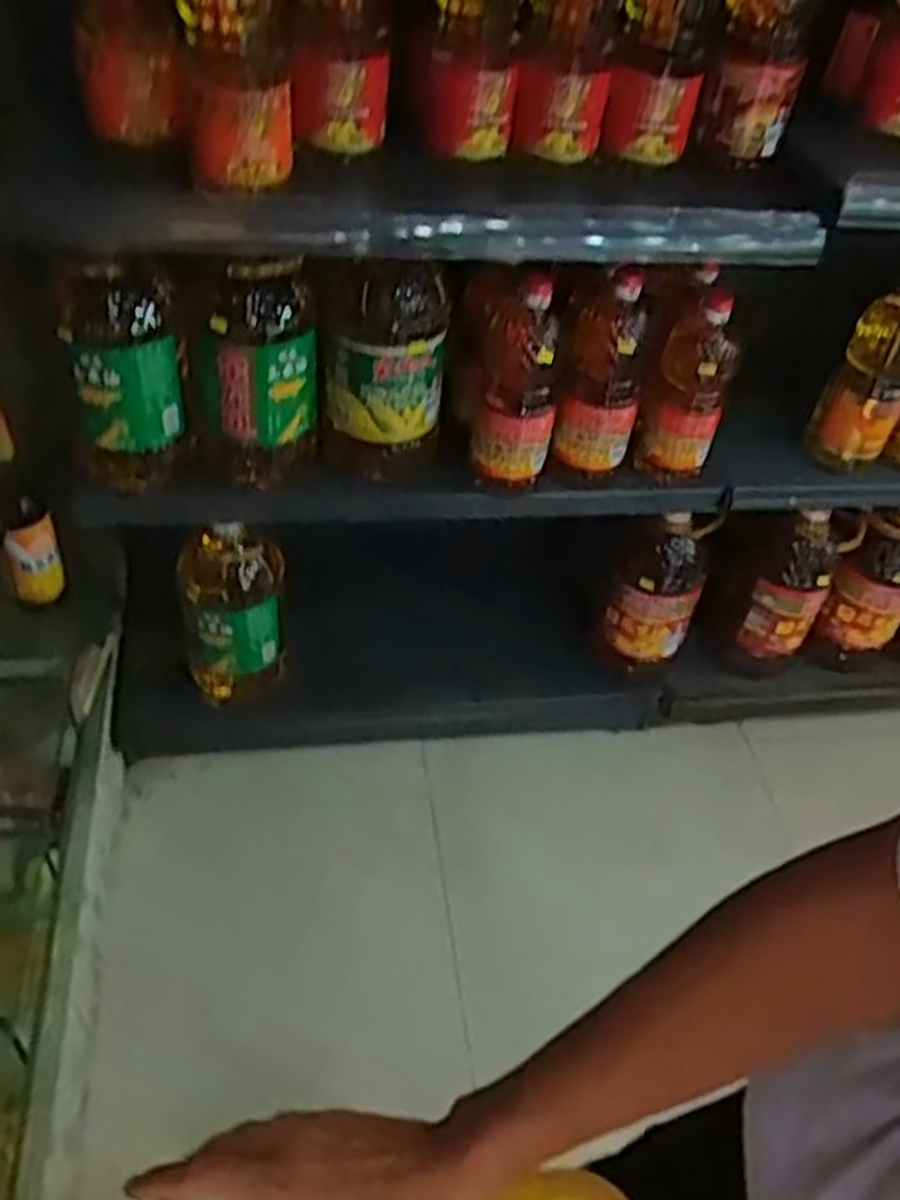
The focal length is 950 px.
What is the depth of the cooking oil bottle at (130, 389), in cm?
115.9
